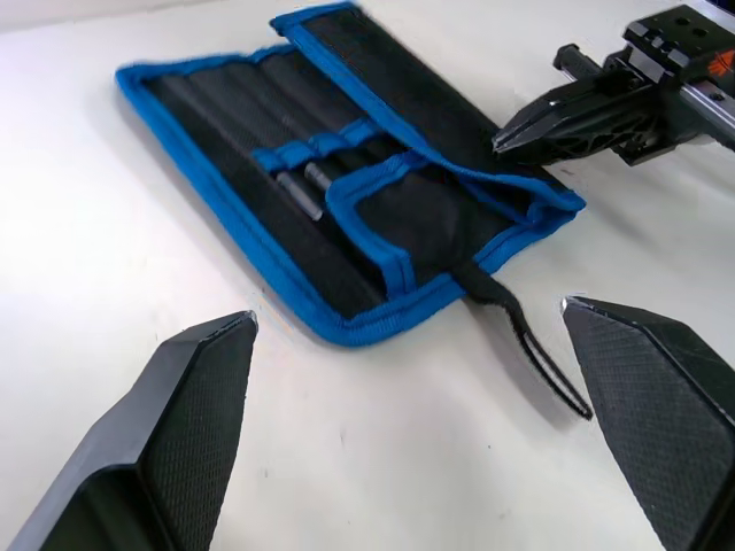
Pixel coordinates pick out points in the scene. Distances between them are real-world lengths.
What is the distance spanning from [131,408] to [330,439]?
0.072 meters

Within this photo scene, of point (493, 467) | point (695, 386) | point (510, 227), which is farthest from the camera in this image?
point (510, 227)

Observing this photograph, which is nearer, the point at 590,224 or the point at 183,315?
the point at 183,315

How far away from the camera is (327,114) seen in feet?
0.708

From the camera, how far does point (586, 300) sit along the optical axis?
0.314 feet

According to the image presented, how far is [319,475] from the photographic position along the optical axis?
4.65 inches

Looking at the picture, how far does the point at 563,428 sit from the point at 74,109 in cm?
21.7

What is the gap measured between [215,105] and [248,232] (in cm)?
7.4

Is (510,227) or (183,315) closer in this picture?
(183,315)

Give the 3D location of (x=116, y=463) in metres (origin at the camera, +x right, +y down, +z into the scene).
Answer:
(-0.031, 0.024, 0.055)

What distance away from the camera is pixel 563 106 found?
198mm

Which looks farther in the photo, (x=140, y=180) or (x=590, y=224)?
(x=590, y=224)

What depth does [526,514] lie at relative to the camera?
0.126m

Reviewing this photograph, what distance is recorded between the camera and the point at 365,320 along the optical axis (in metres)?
0.153

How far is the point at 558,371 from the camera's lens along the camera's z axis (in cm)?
15.6

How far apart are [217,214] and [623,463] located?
144 mm

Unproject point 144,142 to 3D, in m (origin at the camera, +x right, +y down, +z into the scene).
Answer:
(-0.088, -0.051, 0.175)

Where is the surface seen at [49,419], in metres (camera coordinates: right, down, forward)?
(-0.078, 0.036, 0.109)

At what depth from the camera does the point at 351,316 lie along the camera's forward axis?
6.07 inches

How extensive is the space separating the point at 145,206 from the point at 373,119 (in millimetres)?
113

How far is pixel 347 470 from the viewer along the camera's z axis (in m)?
0.121

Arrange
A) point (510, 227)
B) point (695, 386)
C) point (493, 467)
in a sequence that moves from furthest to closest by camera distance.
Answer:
point (510, 227), point (493, 467), point (695, 386)
